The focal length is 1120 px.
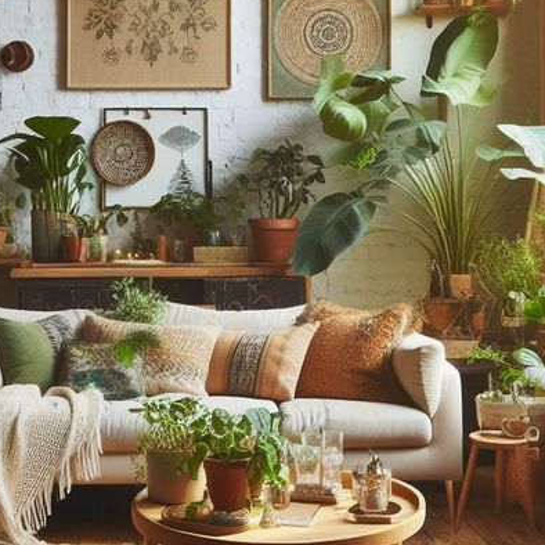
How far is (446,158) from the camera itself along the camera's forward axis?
6.34 metres

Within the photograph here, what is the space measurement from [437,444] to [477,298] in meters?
1.58

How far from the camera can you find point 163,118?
647cm

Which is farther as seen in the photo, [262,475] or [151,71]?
[151,71]

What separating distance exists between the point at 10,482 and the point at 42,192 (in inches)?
90.7

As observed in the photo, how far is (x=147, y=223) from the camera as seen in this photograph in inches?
255

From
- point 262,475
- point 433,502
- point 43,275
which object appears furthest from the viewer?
point 43,275

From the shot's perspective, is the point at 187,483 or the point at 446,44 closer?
the point at 187,483

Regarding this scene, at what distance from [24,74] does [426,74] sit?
7.57 ft

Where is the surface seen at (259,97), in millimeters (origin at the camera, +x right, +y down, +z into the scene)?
(-76, -1016, 6499)

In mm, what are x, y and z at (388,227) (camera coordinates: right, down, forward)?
(672, -262, 6530)

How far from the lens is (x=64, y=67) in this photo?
6.45 metres

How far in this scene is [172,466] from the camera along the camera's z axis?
133 inches

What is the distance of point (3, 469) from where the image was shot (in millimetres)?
4232

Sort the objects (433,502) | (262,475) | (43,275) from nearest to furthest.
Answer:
(262,475), (433,502), (43,275)

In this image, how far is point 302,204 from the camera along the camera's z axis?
21.1ft

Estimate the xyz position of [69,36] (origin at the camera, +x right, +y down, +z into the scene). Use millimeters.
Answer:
(-1164, -1355, 6411)

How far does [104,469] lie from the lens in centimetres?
438

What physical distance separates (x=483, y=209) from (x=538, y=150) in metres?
1.17

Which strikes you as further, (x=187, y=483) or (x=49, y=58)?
(x=49, y=58)

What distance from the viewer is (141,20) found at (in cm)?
643

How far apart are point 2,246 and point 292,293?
5.29 ft

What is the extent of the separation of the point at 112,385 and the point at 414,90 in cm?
283
